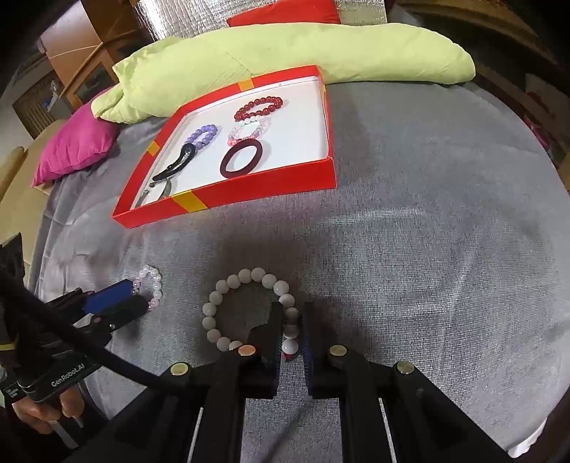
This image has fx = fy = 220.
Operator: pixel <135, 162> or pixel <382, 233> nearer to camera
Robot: pixel <382, 233>
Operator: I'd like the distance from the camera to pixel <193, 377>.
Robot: 2.6 inches
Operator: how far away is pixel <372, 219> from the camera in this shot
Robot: 5.8 inches
